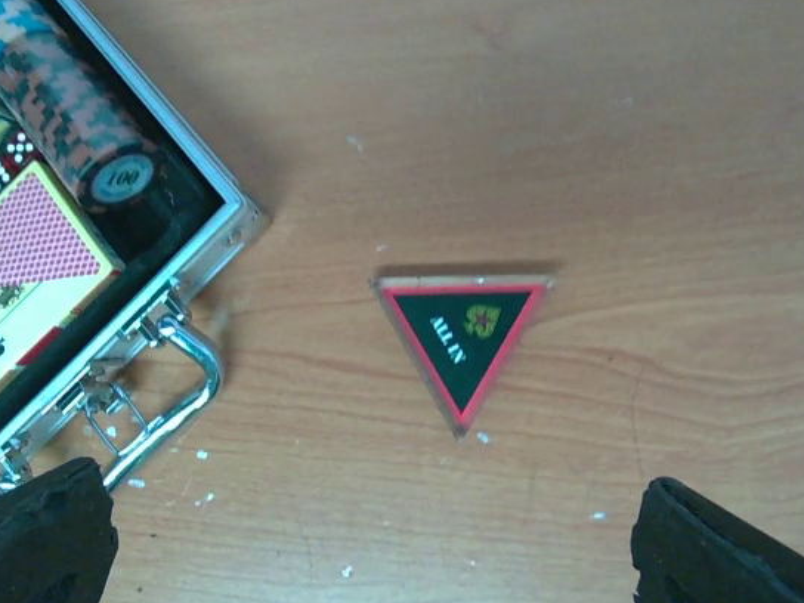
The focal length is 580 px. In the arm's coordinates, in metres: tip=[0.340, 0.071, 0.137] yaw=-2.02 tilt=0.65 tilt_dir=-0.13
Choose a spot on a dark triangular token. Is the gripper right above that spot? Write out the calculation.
Dark triangular token: at (460, 324)
Where the gripper would land: (456, 424)
Offset right in the picture ~ 0.002 m
Offset up in the picture ~ 0.038 m
Picture right, in the arm's axes = (cos(yaw), sin(yaw)) = (cos(-2.02), sin(-2.02)) = (-0.434, -0.901)
Picture up, in the arm's axes = (-sin(yaw), cos(yaw)) = (0.901, -0.434)
Move = offset right * picture right + offset up * picture up = 0.002 * (-0.434, -0.901) + 0.038 * (0.901, -0.434) = (0.033, -0.018) m
New position = tip + move = (0.340, 0.071) + (0.033, -0.018) = (0.373, 0.053) m
Distance to move = sqrt(0.033**2 + (-0.018)**2) = 0.038 m
Lined up (within 0.02 m)? 0.038 >= 0.02, so no
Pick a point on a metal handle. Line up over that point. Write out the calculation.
Metal handle: at (178, 331)
Where the gripper would land: (456, 424)
Offset right in the picture ~ -0.104 m
Offset up in the picture ~ 0.035 m
Picture right, in the arm's axes = (cos(yaw), sin(yaw)) = (cos(-2.02), sin(-2.02)) = (-0.434, -0.901)
Picture up, in the arm's axes = (-sin(yaw), cos(yaw)) = (0.901, -0.434)
Move = offset right * picture right + offset up * picture up = -0.104 * (-0.434, -0.901) + 0.035 * (0.901, -0.434) = (0.077, 0.079) m
New position = tip + move = (0.340, 0.071) + (0.077, 0.079) = (0.417, 0.150) m
Distance to move = sqrt(0.077**2 + 0.079**2) = 0.110 m
Already lined up (within 0.02 m)? 0.110 >= 0.02, so no
